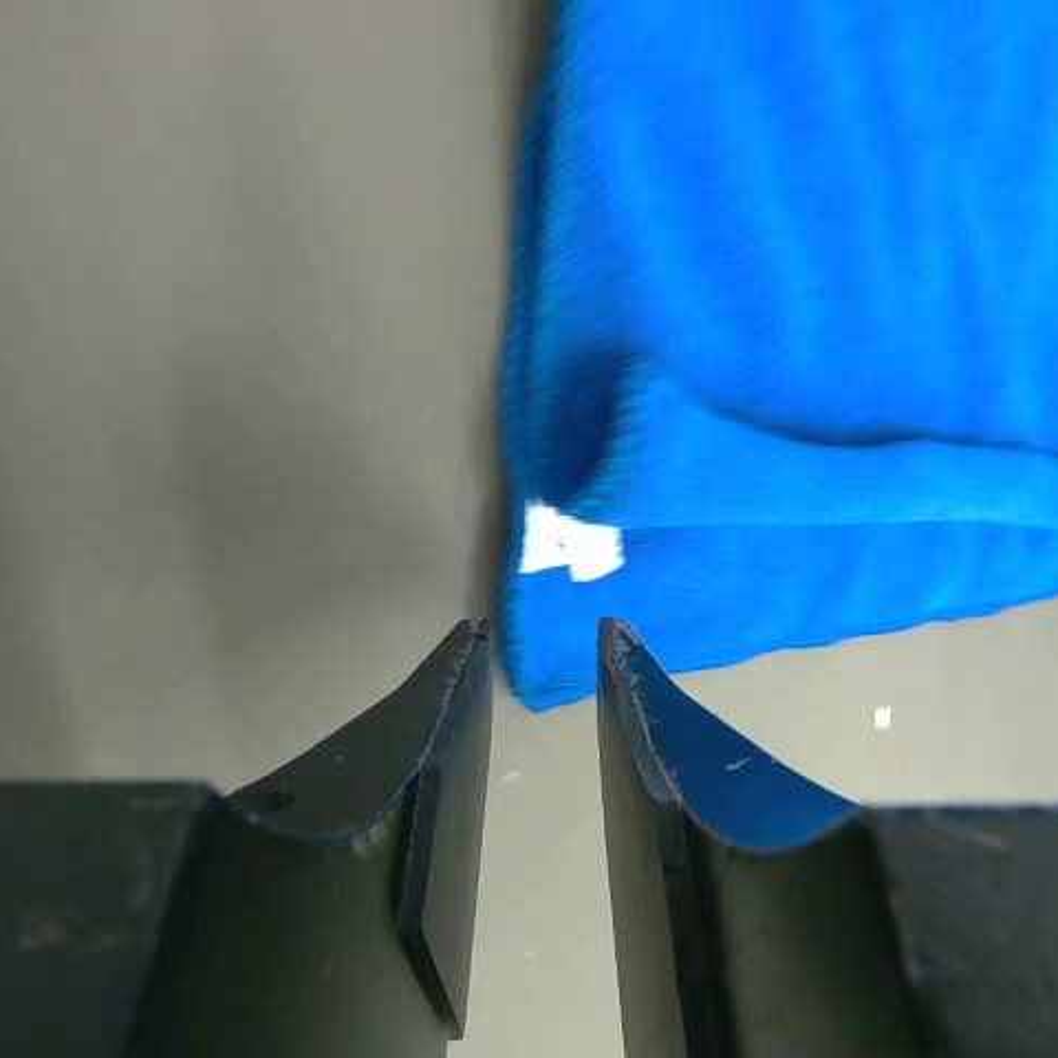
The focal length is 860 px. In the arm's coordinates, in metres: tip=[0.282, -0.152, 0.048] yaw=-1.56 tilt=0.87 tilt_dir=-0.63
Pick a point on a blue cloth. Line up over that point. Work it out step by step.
Blue cloth: at (860, 258)
Where the gripper would land: (457, 600)
Offset right in the image ≈ 0.108 m
Offset up in the image ≈ 0.070 m
Image right, in the arm's axes = (cos(yaw), sin(yaw)) = (cos(-1.56), sin(-1.56)) = (0.011, -1.000)
Image up, in the arm's axes = (-sin(yaw), cos(yaw)) = (1.000, 0.011)
Move = offset right · image right + offset up · image up = 0.108 · (0.011, -1.000) + 0.070 · (1.000, 0.011) = (0.071, -0.107) m
Target = tip + move = (0.282, -0.152) + (0.071, -0.107) = (0.353, -0.259) m
Length of the move = √(0.071² + (-0.107)²) = 0.128 m
Lined up to begin with (within 0.02 m)? 0.128 ≥ 0.02, so no
